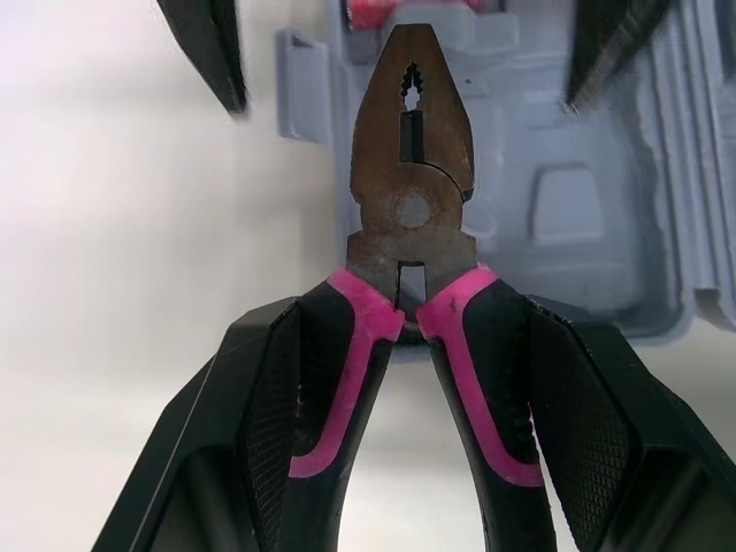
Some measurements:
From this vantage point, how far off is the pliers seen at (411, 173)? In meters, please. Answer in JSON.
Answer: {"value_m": 0.094}
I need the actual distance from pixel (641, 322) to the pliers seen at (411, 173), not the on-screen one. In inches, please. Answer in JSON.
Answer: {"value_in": 4.6}
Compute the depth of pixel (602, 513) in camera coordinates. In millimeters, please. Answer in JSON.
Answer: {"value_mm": 63}
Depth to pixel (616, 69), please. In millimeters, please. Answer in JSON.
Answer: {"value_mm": 90}
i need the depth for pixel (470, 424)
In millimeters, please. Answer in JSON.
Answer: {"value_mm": 83}
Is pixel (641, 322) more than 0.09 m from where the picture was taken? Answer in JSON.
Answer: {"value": true}
